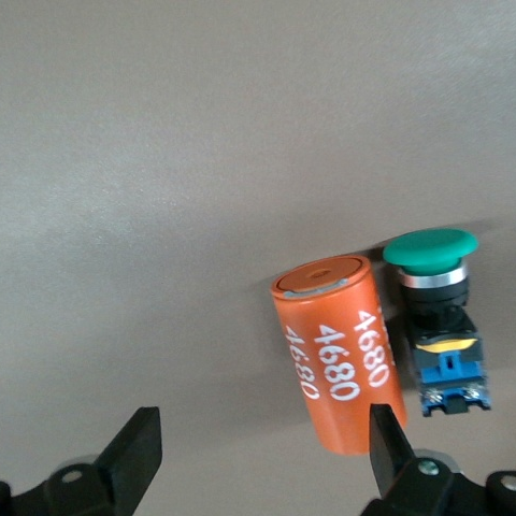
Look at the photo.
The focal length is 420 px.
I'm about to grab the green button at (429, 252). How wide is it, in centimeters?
Around 3.6 centimeters.
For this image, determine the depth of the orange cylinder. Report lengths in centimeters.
Around 16.5 centimeters.
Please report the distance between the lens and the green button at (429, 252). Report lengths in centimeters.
Around 17.1 centimeters.
